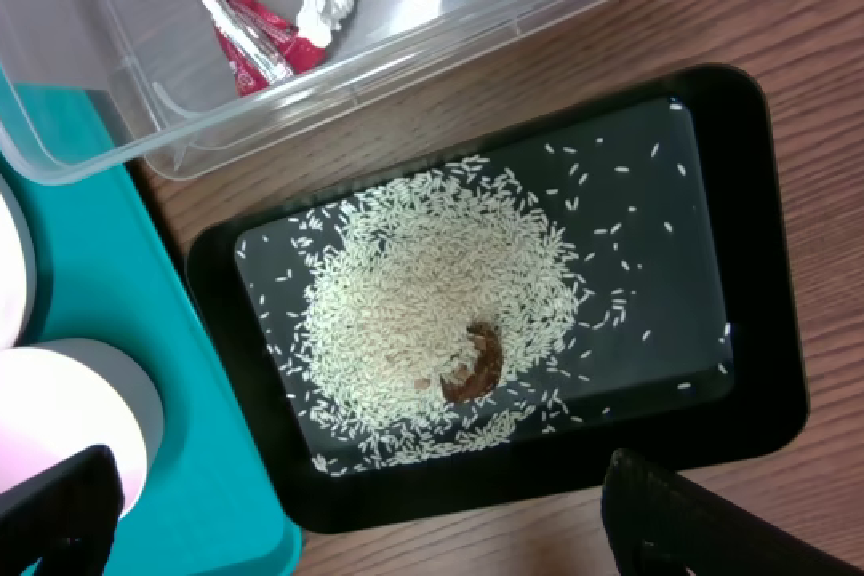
Question: In which direction and by how much should the end effector translate sideways to align with the rice-strewn black tray at 688,394 (centimetres)?
Answer: right by 18.3cm

Question: The rice-strewn black tray at 688,394 — how far ahead of the fingertips along the approach axis (centimetres)?
Answer: 16.5cm

